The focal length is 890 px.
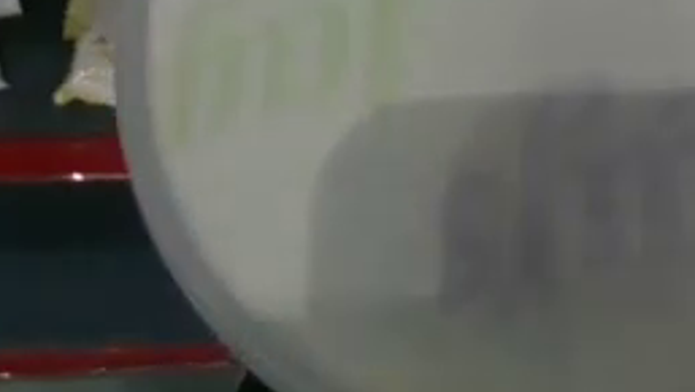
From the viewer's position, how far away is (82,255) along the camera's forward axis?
1155mm

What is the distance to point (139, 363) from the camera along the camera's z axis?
1161 mm

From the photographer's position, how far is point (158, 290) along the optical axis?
3.741 feet

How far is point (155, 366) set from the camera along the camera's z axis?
1.171m

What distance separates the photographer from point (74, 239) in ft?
3.814
